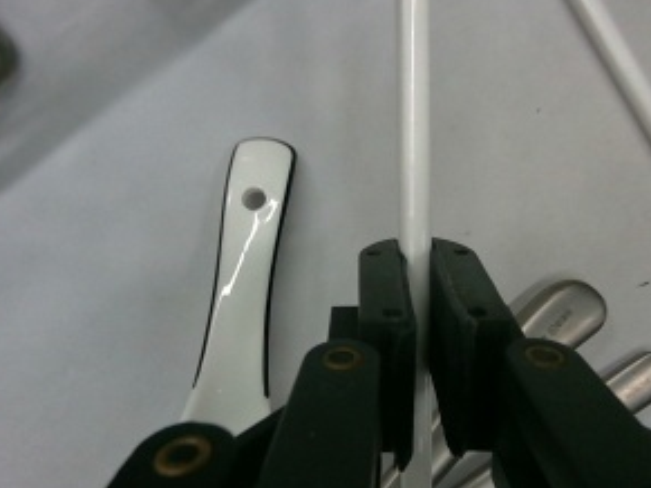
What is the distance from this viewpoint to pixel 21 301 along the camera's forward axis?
0.138 m

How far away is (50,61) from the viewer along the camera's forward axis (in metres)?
0.145

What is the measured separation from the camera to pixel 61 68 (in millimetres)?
144

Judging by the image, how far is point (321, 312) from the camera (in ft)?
0.448

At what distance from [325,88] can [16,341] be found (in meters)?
0.109

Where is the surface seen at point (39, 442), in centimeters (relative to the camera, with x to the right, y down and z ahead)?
(-7.4, 5.2, 13.4)

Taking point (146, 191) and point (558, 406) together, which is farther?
point (146, 191)

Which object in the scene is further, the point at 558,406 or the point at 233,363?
the point at 233,363

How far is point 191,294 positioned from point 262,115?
0.179ft

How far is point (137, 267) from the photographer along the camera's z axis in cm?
13.8

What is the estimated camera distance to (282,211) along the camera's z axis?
5.11 inches

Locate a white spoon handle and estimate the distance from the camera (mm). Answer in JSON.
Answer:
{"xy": [242, 280], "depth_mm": 126}

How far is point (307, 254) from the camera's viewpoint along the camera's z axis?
138 mm

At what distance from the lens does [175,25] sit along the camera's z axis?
14.6cm

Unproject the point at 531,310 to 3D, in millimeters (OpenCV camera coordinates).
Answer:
(60, 19, 135)

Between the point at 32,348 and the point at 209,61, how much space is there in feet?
0.302

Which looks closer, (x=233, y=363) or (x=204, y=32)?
(x=233, y=363)

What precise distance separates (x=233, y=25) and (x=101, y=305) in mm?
88
